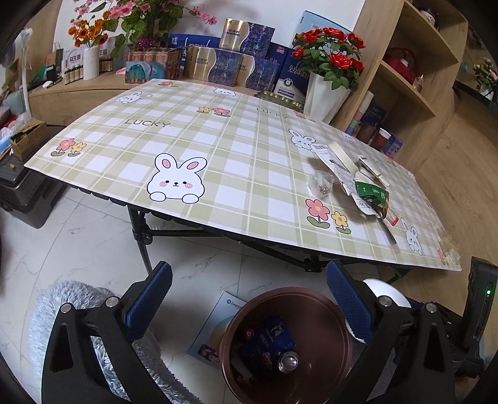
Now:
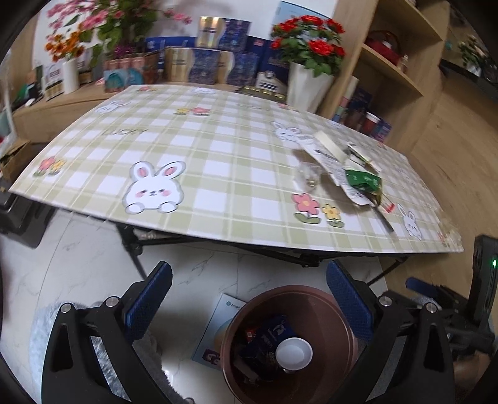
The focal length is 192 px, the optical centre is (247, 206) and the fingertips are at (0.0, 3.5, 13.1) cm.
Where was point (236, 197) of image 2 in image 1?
[254, 196]
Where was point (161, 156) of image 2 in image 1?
[183, 150]
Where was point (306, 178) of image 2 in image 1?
[319, 186]
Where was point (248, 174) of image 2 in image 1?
[265, 176]
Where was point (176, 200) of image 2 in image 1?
[198, 193]
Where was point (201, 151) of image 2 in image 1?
[222, 150]
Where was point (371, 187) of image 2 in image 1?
[378, 199]
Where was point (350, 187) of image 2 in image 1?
[359, 197]
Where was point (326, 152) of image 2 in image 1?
[339, 162]
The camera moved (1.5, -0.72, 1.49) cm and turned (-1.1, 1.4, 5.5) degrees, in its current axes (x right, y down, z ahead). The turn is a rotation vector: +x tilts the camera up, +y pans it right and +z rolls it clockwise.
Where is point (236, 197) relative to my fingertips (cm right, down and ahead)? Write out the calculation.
Match in image 1: (254, 196)
Lens distortion: small
With the camera's turn undone = (254, 196) rotated by (1.1, -1.4, -5.5) degrees = (248, 192)
Disparity in x = 248 - 236 = 12 px
Pixels from centre = 248 - 247 = 1 px
Depth = (focal length · move right - pixels from centre · move ahead) / disparity = (192 · 1.5 - 1 · 1.49) / 12 = (288 - 1.49) / 12 = 286.51 / 12 = 23.9 cm
Right of the camera = (x - centre x) · depth / focal length = (236 - 247) · 23.9 / 192 = -1.4 cm
Down from the camera = (y - centre y) · depth / focal length = (197 - 206) · 23.9 / 192 = -1.1 cm
From the fingertips = (right, down, depth) - fingertips = (-1.4, -1.1, 23.9) - (0.0, 3.5, 13.1) = (-1.4, -4.6, 10.8) cm
Would closing now pinch that exact spot? no
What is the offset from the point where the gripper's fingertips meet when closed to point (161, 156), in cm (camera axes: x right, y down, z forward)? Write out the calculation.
Match in image 1: (183, 150)
Lens distortion: too large to triangulate
Depth ≈ 24.9 cm
Right of the camera ≈ -12.4 cm
Down from the camera ≈ -7.2 cm
From the fingertips = (right, down, depth) - fingertips = (-12.4, -7.2, 24.9) - (0.0, 3.5, 13.1) = (-12.4, -10.7, 11.8) cm
Would closing now pinch that exact spot? no
